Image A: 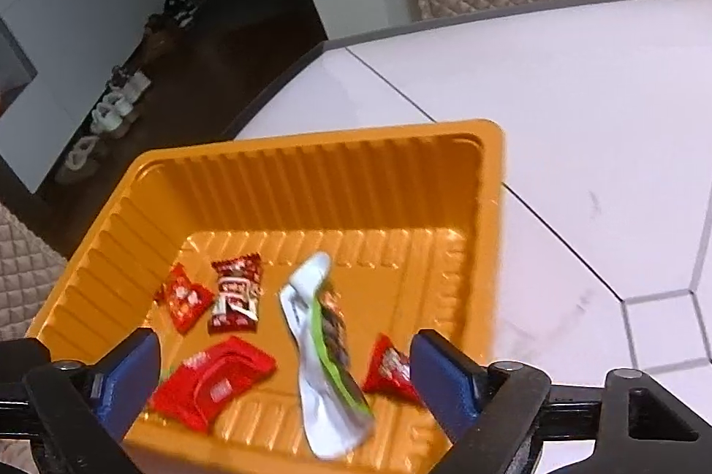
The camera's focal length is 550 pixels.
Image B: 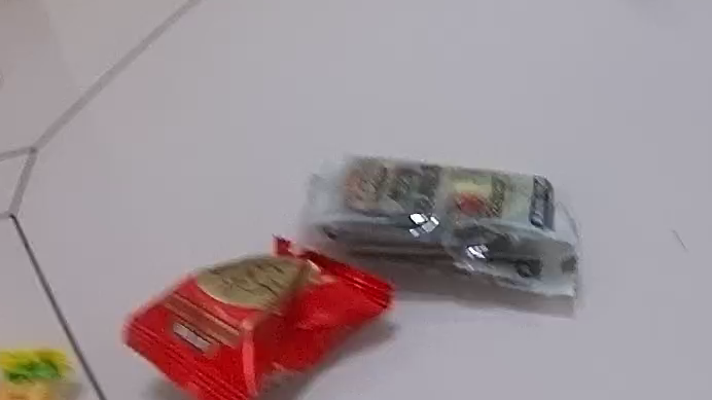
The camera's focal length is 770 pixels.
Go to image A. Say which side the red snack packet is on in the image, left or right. Left
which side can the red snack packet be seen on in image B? Left
